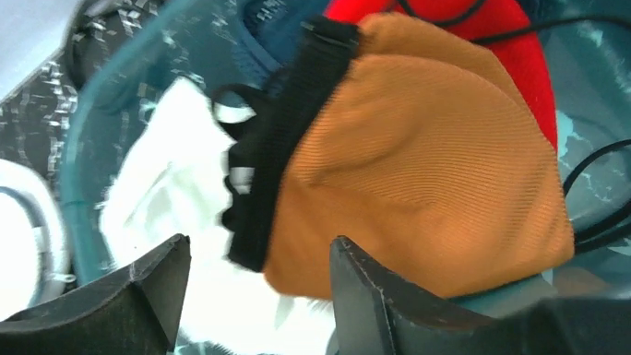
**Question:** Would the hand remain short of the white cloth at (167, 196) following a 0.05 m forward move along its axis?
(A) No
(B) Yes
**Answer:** (B) Yes

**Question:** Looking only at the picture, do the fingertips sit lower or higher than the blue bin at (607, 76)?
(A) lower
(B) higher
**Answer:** (A) lower

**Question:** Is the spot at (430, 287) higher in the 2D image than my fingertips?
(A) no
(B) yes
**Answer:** (A) no

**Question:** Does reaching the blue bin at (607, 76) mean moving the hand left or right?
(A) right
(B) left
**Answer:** (A) right

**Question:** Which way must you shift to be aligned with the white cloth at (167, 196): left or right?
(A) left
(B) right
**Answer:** (A) left

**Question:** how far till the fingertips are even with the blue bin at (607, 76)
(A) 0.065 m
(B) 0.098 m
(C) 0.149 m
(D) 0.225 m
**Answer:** (B) 0.098 m

